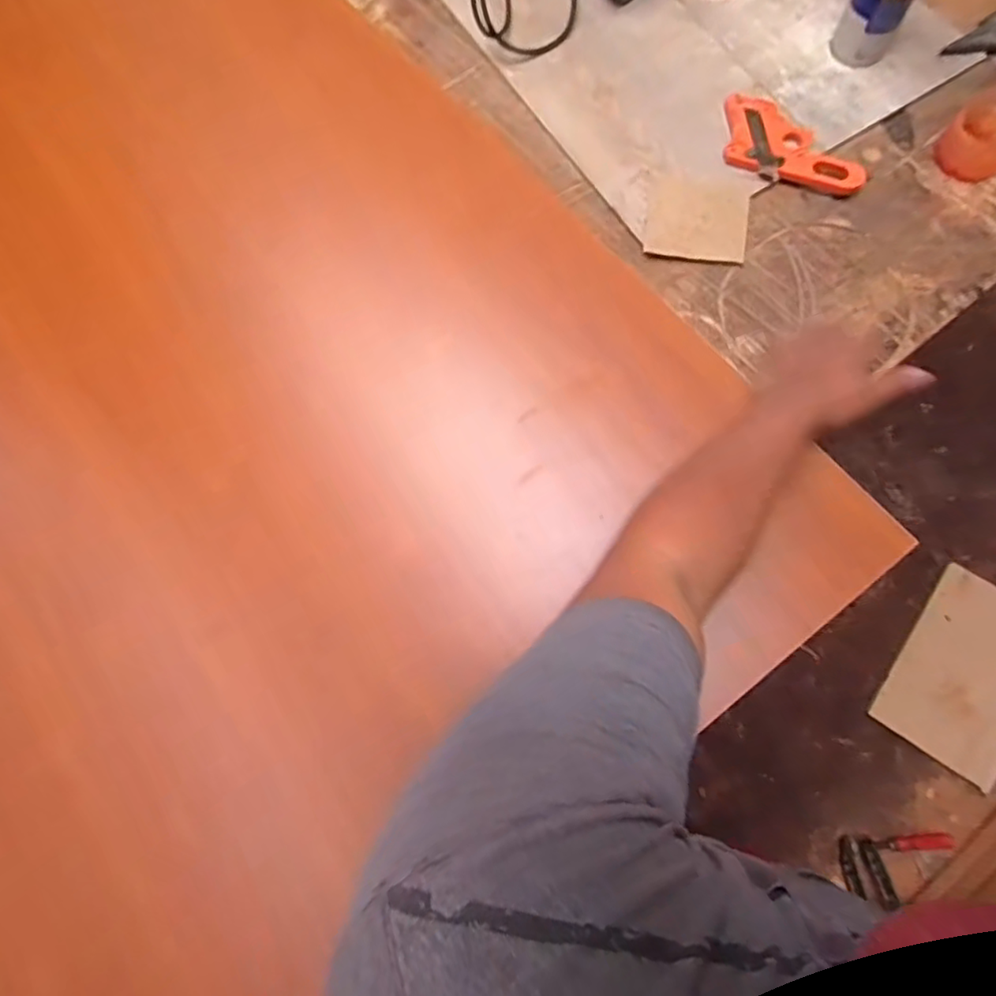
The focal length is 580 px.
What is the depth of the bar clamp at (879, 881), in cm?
114.5
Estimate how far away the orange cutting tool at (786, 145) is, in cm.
68.5
